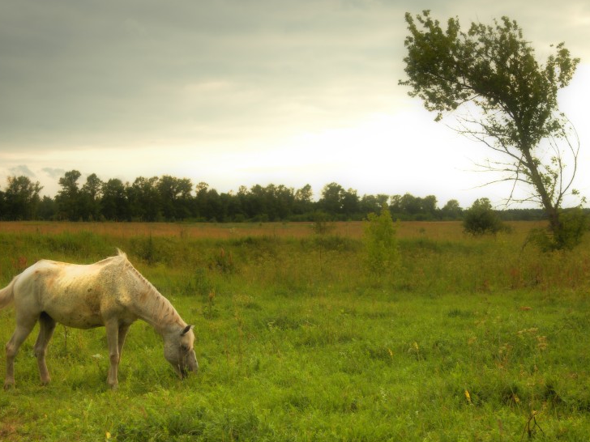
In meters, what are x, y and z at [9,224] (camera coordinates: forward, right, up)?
(26.90, -15.72, -0.21)

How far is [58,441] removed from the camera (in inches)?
177

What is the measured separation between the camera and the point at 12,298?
7746mm

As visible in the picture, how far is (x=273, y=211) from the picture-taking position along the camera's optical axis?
227 ft

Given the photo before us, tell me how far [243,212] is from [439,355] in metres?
60.2

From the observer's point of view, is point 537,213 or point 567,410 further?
point 537,213

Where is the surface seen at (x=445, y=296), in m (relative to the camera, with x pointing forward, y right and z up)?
(14.02, 4.04, -2.05)

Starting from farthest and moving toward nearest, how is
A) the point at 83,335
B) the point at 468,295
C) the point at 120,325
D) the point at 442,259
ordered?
the point at 442,259 → the point at 468,295 → the point at 83,335 → the point at 120,325

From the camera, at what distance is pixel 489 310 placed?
11550mm

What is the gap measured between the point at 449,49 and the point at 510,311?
43.6ft

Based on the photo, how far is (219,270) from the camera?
1863cm

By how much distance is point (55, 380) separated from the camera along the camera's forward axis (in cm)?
758

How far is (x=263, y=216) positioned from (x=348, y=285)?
1963 inches

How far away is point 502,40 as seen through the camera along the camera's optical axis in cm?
2074

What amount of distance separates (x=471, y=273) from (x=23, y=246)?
1655 cm

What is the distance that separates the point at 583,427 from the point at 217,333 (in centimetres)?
661

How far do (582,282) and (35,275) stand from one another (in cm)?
1326

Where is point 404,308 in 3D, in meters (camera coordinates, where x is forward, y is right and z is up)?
(12.36, 2.61, -2.09)

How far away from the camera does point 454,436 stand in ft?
16.2

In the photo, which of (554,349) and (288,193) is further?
(288,193)

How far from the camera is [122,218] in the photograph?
52863mm

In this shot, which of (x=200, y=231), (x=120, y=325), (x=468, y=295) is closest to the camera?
(x=120, y=325)

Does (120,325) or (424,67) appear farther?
(424,67)
